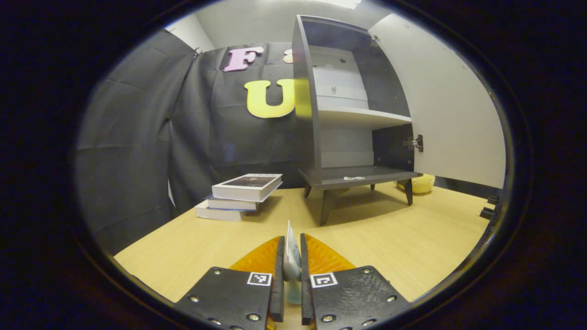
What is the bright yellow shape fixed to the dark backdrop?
A letter U
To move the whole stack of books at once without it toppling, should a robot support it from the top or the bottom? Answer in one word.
Bottom
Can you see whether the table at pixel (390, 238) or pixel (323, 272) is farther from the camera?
table at pixel (390, 238)
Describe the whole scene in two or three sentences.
A gripper with black and orange fingers is holding a thin, pale item above a light wooden table. On the table are a small stack of books and a grey cabinet on legs with its door open. Behind them hangs a black curtain decorated with colourful letters.
